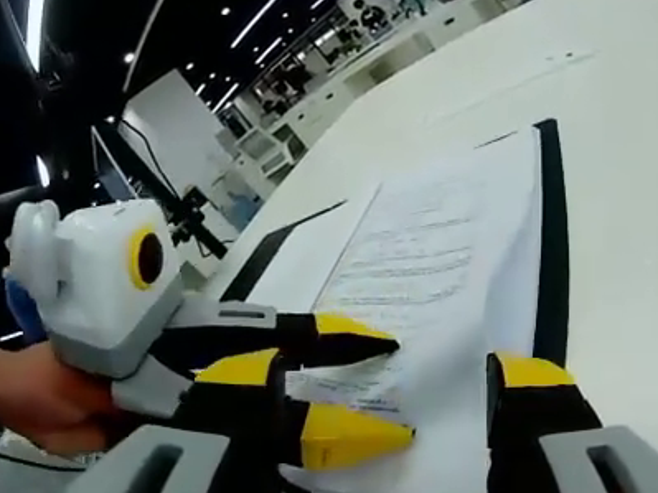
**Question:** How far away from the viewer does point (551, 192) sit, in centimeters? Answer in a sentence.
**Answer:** The z-distance from the camera to point (551, 192) is 19.4 centimeters.

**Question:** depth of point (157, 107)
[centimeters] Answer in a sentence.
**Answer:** Point (157, 107) appears at a camera distance of 414.0 centimeters.

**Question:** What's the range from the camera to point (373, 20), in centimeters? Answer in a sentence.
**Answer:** The range from the camera to point (373, 20) is 486.6 centimeters.

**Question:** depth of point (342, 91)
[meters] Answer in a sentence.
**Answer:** The estimated depth of point (342, 91) from the camera is 2.531 meters.

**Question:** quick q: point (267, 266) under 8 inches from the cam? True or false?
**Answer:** False.

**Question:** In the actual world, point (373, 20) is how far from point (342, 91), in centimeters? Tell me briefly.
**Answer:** Straight-line distance, point (373, 20) to point (342, 91): 347.6 centimeters.

